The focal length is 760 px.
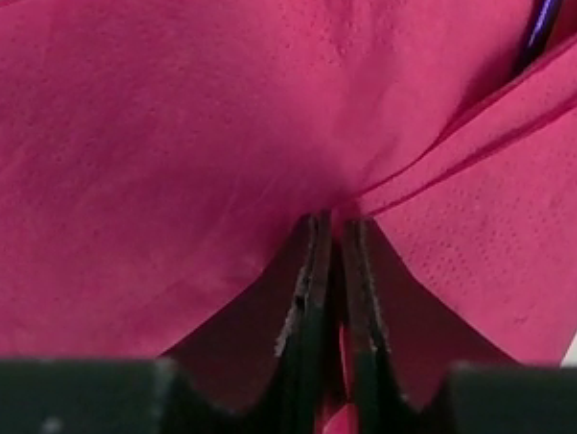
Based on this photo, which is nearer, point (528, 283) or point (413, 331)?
point (413, 331)

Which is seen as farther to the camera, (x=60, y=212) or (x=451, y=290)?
(x=451, y=290)

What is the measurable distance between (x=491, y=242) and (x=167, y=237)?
0.217ft

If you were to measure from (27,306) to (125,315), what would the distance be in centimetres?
1.8

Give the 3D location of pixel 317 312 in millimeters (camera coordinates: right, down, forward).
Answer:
(4, 13, 106)

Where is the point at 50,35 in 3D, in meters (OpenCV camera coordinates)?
(-0.036, -0.028, 0.115)

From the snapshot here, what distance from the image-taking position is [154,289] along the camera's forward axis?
5.68 inches

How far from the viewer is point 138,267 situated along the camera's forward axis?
141mm

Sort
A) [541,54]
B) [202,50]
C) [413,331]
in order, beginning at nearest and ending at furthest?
[413,331] < [202,50] < [541,54]

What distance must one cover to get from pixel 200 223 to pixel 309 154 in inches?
0.93

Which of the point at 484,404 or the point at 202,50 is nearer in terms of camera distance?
the point at 484,404

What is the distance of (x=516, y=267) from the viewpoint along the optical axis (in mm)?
160

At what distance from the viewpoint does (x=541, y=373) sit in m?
0.03

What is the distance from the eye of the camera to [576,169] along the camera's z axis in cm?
15.2

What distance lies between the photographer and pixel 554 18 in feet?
0.47

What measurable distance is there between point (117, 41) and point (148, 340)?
60mm

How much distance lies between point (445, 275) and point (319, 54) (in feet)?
0.18

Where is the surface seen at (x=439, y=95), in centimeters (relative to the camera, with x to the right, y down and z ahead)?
(2.9, -2.4, 14.3)

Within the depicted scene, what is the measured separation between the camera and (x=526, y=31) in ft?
0.48

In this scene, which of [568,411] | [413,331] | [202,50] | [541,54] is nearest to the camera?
[568,411]

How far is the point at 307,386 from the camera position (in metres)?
0.09

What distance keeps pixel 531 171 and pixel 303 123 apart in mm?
49

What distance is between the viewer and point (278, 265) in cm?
11.8
